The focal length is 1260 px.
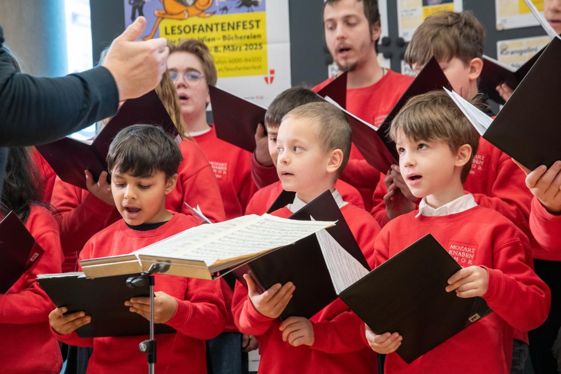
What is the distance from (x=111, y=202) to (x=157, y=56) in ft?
5.79

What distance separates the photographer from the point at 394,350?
322 cm

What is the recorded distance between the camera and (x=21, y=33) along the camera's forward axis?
7922mm

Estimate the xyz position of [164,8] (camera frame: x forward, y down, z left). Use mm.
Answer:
(7969, -1132, 735)

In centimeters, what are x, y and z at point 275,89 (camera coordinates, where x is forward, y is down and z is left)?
(766, -59, 3)

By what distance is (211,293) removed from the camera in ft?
13.5

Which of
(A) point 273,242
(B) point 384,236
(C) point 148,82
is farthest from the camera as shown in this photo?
(B) point 384,236

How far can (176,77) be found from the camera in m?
6.42

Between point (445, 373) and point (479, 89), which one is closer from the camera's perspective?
point (445, 373)

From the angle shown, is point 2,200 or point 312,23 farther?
point 312,23

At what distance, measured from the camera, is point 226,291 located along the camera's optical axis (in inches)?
190

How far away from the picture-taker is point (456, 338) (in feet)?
11.1

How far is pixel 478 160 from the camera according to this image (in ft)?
14.4

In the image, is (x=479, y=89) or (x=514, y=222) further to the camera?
(x=479, y=89)

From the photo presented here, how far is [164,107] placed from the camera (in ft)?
15.7

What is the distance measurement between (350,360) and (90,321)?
31.8 inches

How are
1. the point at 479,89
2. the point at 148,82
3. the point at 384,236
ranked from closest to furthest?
the point at 148,82 → the point at 384,236 → the point at 479,89

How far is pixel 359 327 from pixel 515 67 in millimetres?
3419

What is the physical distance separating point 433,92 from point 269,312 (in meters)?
0.99

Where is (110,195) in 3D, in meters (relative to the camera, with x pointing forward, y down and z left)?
(4.80, 0.03, 0.65)

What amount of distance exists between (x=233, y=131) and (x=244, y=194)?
1.92 ft

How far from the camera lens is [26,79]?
2.76m

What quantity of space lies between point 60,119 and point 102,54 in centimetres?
300
